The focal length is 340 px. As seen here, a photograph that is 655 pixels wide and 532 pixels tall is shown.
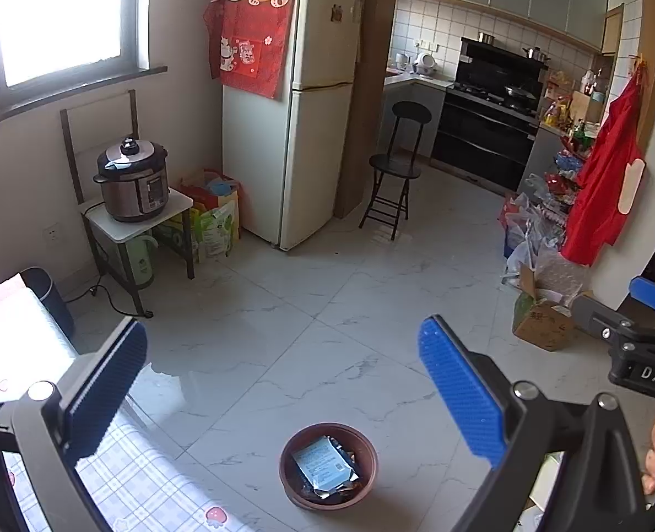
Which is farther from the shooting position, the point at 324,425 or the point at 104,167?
the point at 104,167

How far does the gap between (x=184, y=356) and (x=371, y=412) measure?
0.751 metres

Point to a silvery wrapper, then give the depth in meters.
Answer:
[321,463], 0.796 meters

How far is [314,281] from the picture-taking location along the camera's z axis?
1681 mm

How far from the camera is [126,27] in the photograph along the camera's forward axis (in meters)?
1.051

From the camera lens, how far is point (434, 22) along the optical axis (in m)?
2.694

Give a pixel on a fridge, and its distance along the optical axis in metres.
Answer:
(295,115), 1.312 metres

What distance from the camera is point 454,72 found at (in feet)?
9.517

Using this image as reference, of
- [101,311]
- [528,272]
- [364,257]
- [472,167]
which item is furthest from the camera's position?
[472,167]

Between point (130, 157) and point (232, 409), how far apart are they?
969 mm

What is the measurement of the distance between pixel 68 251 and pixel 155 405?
0.822m

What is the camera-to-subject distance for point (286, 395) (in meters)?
1.192

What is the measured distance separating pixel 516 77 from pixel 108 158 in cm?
337.1

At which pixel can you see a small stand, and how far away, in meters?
(141, 228), 1.111 meters

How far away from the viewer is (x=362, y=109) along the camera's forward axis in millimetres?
1733

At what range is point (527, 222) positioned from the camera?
2008 mm

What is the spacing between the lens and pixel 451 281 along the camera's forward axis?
5.994 ft

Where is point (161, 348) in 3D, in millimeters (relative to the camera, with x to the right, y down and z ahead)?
(-656, 353, 1227)

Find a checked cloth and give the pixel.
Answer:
[47,495]

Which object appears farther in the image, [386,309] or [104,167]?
[386,309]

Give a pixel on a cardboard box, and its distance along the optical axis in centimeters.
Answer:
[543, 319], 143.5 centimeters

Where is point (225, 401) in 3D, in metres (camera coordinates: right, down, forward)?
(-0.355, 0.501, 1.125)
